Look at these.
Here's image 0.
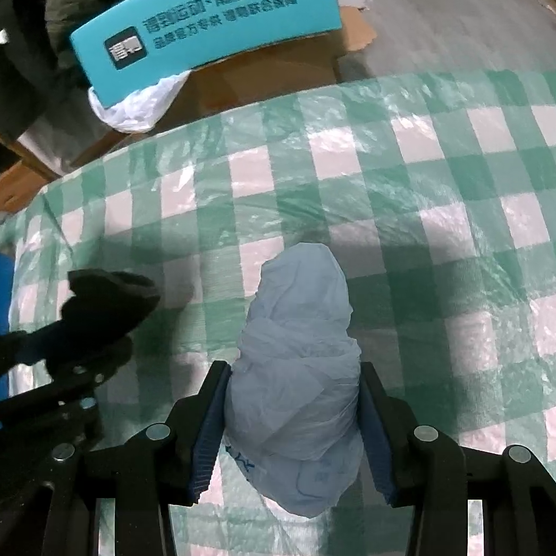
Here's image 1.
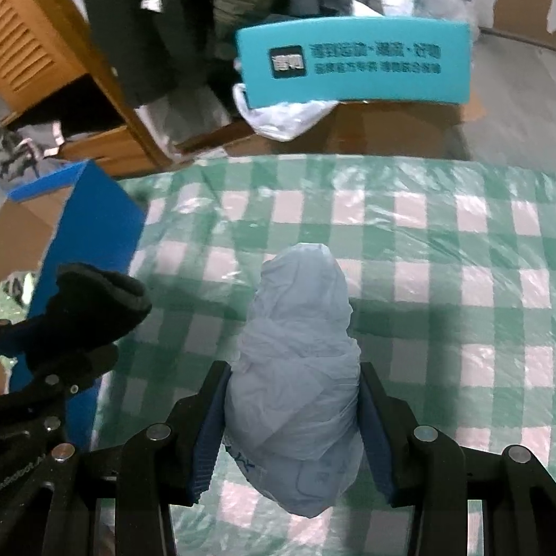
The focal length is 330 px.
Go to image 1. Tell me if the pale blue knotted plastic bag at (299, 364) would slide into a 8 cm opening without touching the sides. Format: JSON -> {"estimate": true}
